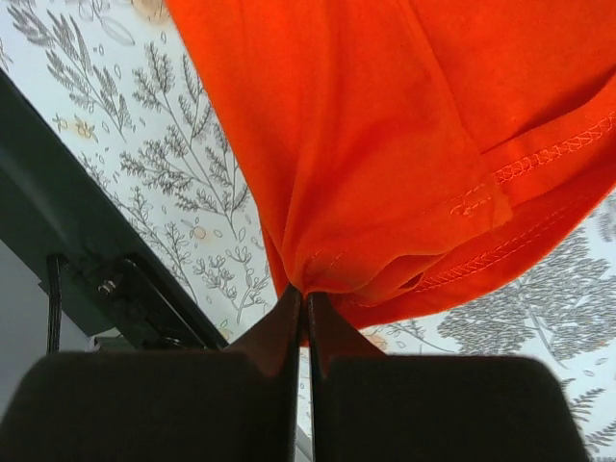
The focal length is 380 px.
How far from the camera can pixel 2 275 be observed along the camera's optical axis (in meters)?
0.33

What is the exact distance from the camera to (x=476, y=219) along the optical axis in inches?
6.66

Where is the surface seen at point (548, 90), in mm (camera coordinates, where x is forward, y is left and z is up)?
(163, -105, 63)

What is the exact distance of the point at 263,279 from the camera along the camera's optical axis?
0.27m

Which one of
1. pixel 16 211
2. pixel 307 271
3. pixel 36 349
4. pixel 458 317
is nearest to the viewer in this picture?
pixel 307 271

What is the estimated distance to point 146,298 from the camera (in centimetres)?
30.0

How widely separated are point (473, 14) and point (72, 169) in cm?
25.3

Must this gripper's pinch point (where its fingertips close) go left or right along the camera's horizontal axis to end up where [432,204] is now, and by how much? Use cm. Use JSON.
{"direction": "right", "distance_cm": 5.7}

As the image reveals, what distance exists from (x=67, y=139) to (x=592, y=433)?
0.41 m

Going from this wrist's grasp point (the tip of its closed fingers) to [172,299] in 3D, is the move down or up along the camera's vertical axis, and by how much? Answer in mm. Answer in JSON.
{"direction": "down", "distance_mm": 32}

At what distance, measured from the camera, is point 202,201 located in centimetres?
24.4

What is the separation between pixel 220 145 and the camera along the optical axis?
0.22m

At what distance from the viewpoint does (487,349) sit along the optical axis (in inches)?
9.92

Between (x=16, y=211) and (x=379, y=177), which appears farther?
(x=16, y=211)

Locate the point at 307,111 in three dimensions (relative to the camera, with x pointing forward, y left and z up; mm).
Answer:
(171, 0, 56)

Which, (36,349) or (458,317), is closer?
(458,317)

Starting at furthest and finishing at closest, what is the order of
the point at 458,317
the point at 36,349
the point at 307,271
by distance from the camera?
the point at 36,349, the point at 458,317, the point at 307,271

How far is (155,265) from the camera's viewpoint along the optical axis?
0.922 feet

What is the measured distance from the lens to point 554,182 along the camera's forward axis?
171 mm

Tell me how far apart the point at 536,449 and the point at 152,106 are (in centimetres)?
23.7

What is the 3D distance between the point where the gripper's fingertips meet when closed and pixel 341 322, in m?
0.05

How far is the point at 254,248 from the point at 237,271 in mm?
25

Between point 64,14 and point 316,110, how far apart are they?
155mm

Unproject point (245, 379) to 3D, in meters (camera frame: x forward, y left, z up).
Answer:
(0.037, 0.006, -0.014)

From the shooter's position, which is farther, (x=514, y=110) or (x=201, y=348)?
(x=201, y=348)

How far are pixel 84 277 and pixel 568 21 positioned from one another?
1.068ft

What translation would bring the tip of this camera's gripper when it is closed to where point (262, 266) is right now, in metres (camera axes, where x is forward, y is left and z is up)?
(0.110, 0.030, -0.002)
